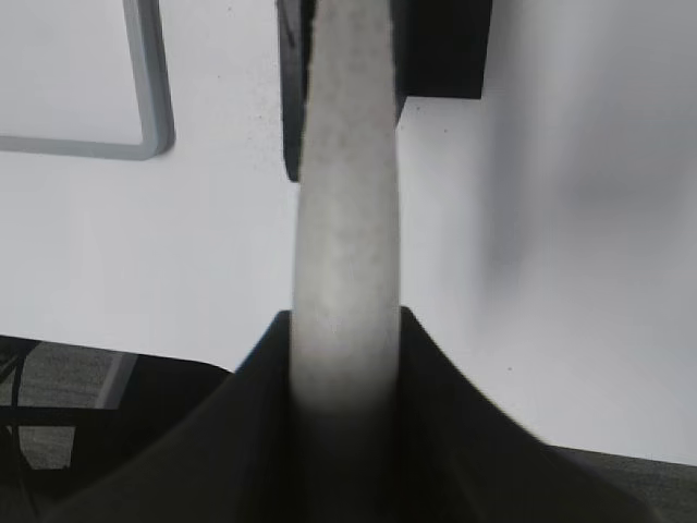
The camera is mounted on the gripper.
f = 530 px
What's the distance from my viewpoint to pixel (527, 467)? 6.5 centimetres
How far into the scene is the knife stand at (441, 49), counting from the camera? 20.9 centimetres
If I'm looking through this camera, how far away is pixel (561, 462)? 6.6 centimetres
